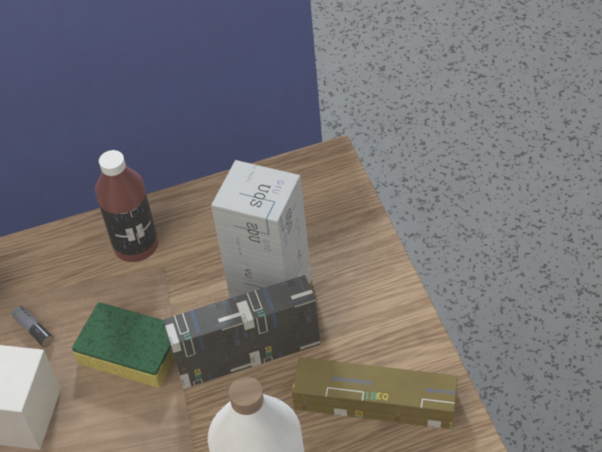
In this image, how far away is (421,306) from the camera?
4.850ft

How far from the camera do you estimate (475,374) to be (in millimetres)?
2302

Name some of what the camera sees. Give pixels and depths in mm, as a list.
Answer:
- bottle (125, 209): 1475 mm

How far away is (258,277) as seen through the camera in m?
1.42

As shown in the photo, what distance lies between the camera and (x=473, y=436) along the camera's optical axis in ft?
4.46

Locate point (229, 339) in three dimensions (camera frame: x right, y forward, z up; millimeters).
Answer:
(-83, 1379, -131)

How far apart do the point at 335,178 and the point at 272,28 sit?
25.3 cm

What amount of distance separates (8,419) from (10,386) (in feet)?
0.12

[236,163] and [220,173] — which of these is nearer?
[236,163]

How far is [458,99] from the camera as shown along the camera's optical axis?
2775mm

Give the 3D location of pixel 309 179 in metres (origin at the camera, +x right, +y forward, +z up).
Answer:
(0.012, 1.624, 0.063)

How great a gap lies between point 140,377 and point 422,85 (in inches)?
61.26

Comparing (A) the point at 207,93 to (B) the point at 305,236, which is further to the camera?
(A) the point at 207,93

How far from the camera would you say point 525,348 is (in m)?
2.33

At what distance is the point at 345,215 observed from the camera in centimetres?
158.0

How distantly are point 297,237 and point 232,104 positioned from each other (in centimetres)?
44.5

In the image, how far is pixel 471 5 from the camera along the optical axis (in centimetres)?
297.8

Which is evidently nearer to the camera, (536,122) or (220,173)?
(220,173)
